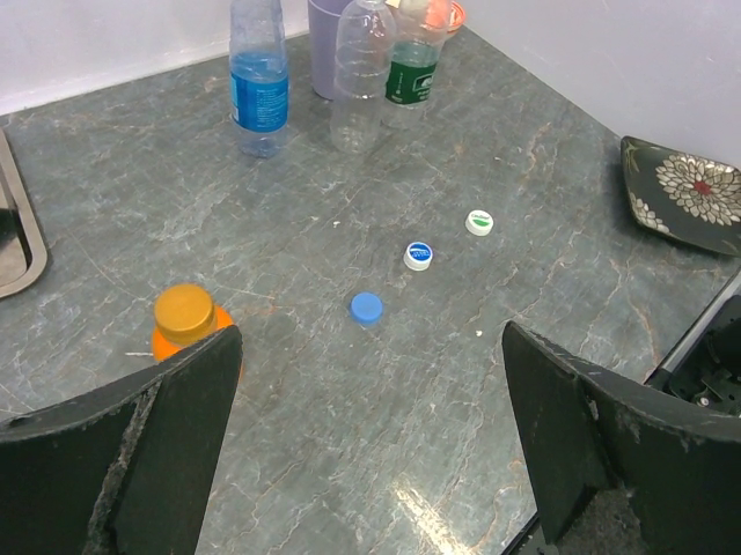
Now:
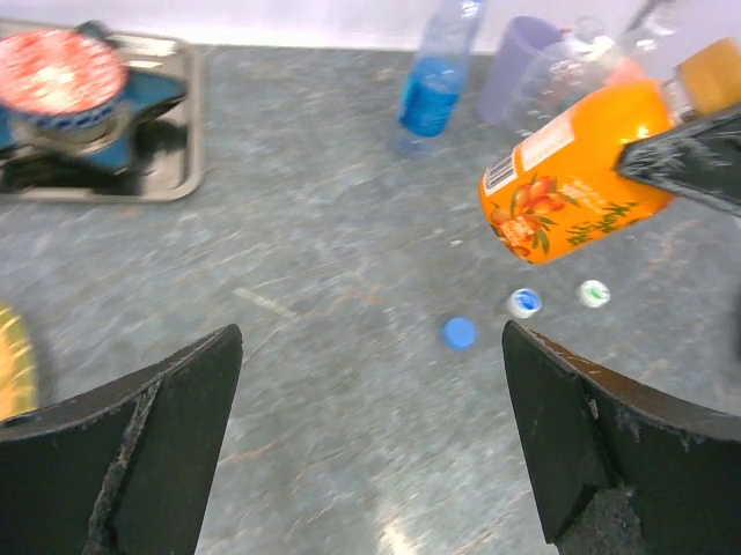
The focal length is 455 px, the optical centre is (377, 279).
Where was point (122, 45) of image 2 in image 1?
out of view
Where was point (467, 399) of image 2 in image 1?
[395, 366]
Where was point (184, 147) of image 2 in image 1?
[18, 231]
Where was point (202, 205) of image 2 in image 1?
[60, 282]
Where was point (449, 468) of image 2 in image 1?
[400, 437]
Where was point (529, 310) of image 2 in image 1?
[426, 260]
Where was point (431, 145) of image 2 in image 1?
[280, 138]
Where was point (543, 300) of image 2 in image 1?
[436, 245]
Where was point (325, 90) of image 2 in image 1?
[155, 121]
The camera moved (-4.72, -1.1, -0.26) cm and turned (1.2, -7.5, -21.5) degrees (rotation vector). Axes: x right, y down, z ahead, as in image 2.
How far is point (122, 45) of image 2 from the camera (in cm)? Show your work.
Match in image 1: out of view, so can't triangulate
Estimated depth ≈ 55.2 cm
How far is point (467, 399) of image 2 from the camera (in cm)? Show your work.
Match in image 1: (395, 366)
Lens distortion: small
Without the rotation = (395, 366) rotated by (-1.2, 7.5, 21.5) degrees = (418, 388)
Disparity in x = 418 - 467 = -49 px
Pixels from centre = 418 - 377 = 41 px
Depth = (focal length × move right - pixels from centre × move ahead) / disparity = (455 × (-4.72) - 41 × (-0.26)) / (-49) = (-2147.6 - (-10.66)) / (-49) = -2136.94 / (-49) = 43.6 cm
